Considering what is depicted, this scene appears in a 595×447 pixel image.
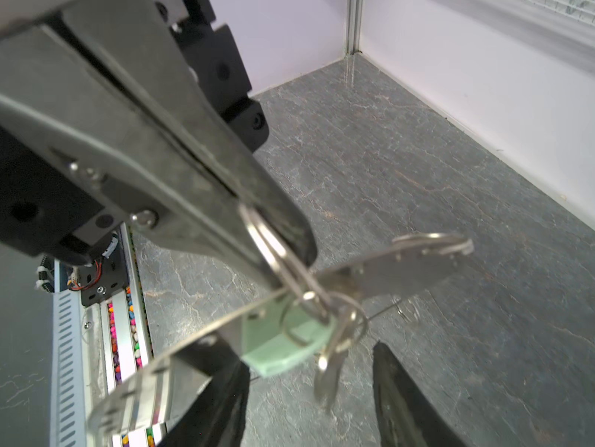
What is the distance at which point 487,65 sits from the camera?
0.47m

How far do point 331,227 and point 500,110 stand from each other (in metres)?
0.41

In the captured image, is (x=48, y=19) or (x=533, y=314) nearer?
(x=48, y=19)

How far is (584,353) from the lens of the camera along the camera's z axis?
1.049 ft

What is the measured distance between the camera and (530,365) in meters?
0.32

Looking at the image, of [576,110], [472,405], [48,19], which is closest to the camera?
[48,19]

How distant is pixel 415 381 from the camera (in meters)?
0.33

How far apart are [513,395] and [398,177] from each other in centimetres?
34.9

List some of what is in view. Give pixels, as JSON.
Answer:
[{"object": "pale greenish-white tag", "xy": [277, 345]}]

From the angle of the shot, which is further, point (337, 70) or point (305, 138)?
point (337, 70)

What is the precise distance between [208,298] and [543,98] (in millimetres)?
659

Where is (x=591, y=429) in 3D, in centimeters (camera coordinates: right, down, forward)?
(34.7, 22.7, 28.5)

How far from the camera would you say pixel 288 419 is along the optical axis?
1.077 ft

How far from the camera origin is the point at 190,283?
43.5cm

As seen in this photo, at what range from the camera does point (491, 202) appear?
0.44 metres

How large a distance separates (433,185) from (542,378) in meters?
0.31

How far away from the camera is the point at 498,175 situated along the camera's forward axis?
18.41 inches

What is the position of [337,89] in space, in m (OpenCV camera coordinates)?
(0.110, -0.337, 0.655)
